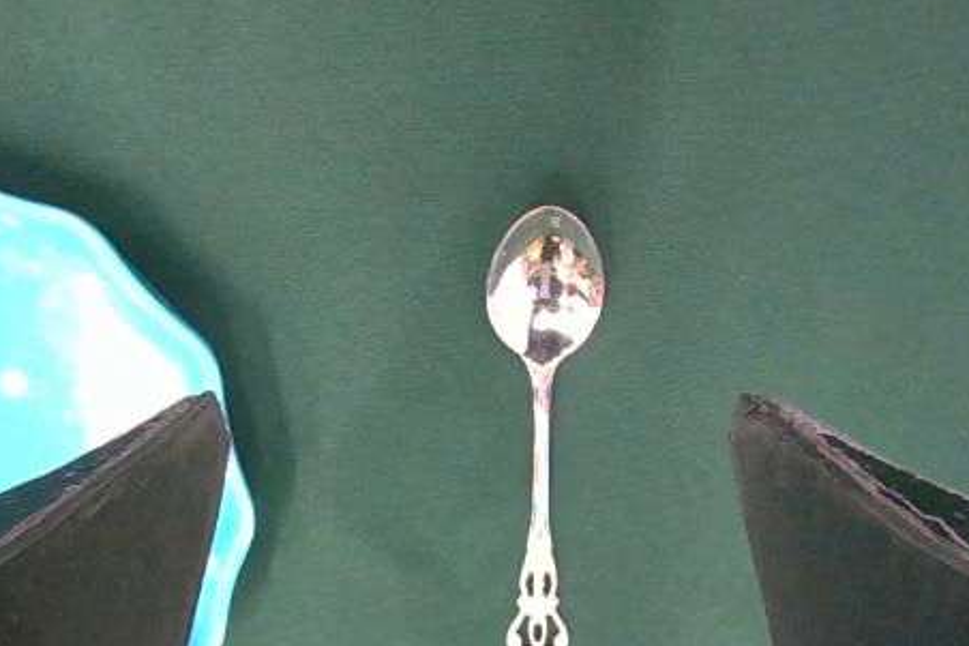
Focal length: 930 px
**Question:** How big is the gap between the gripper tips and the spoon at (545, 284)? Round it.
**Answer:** Approximately 4 inches.

